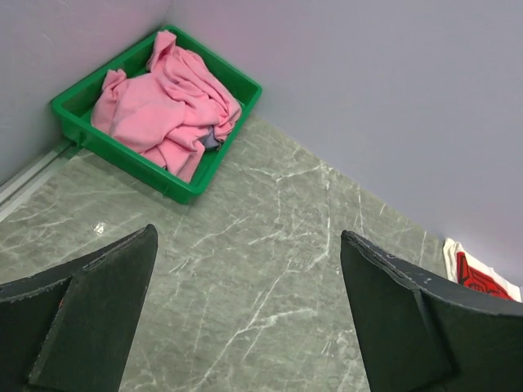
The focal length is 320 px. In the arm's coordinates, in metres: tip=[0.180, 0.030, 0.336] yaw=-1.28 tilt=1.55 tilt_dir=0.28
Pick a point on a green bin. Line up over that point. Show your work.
Green bin: pixel (131, 160)
Where the gripper would land: (118, 359)
Error right in the image ≈ -0.061 m, ignoring height (the point only appears right of the landing spot because of the viewpoint)
Error up in the image ≈ 0.253 m
Image right, in the arm's axes = (cos(yaw), sin(yaw)) = (cos(-1.28), sin(-1.28)) = (0.287, -0.958)
Image up, in the arm's axes = (-sin(yaw), cos(yaw)) = (0.958, 0.287)
Move = error right × image right + error up × image up = -0.061 × (0.287, -0.958) + 0.253 × (0.958, 0.287) = (0.225, 0.131) m
New position = tip + move = (0.180, 0.030) + (0.225, 0.131) = (0.405, 0.161) m
Distance to move = √(0.225² + 0.131²) = 0.260 m
Already lined up (within 0.02 m)? 0.260 ≥ 0.02, so no
